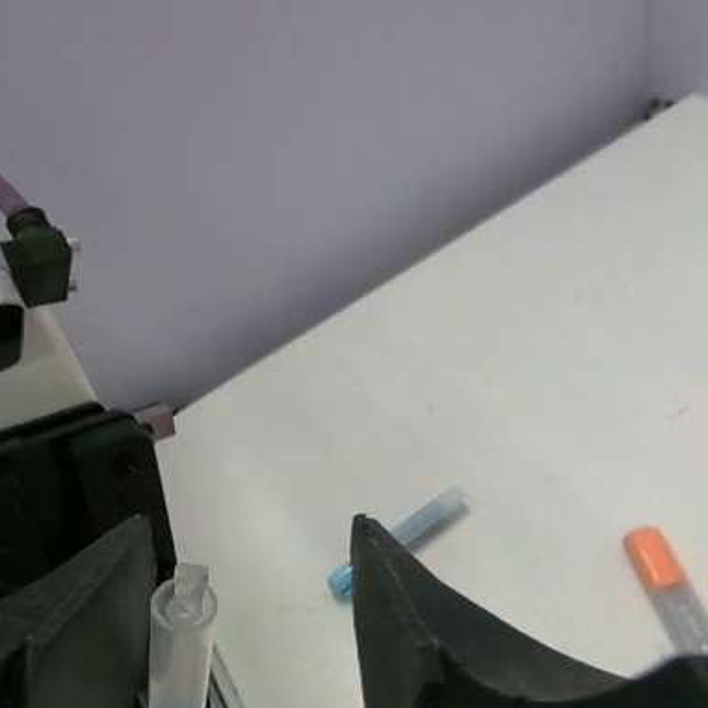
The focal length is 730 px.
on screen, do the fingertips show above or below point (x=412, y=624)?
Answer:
Above.
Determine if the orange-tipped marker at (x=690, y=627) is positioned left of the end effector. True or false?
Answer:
False.
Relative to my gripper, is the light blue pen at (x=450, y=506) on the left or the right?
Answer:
Right.
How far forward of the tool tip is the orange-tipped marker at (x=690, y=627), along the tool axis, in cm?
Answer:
Around 10.7 cm.
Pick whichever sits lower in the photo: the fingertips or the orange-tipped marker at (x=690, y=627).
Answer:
The orange-tipped marker at (x=690, y=627).
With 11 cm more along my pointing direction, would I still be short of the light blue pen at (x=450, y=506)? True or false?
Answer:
True.
